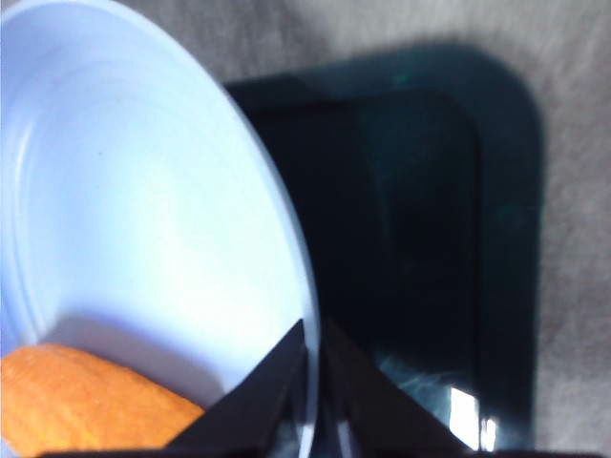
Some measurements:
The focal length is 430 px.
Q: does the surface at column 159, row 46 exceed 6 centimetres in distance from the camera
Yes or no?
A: yes
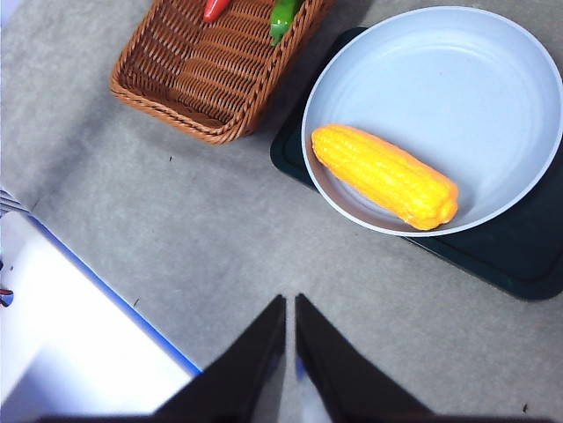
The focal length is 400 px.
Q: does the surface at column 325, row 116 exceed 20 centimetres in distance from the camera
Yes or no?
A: yes
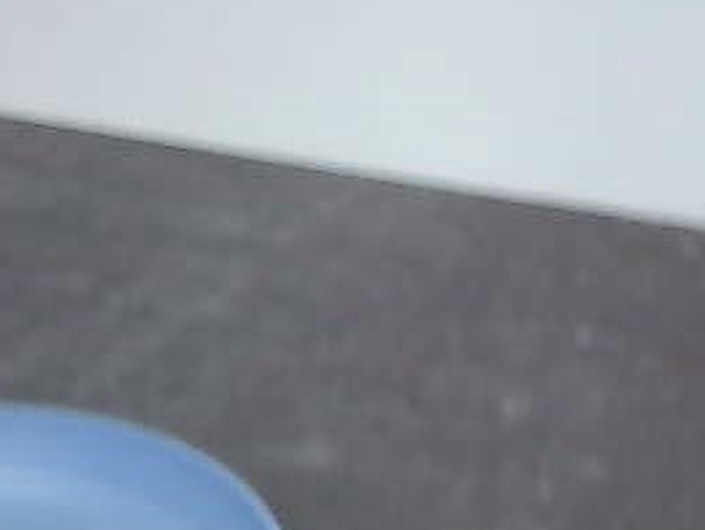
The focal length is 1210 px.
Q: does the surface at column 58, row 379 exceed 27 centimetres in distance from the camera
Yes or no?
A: yes
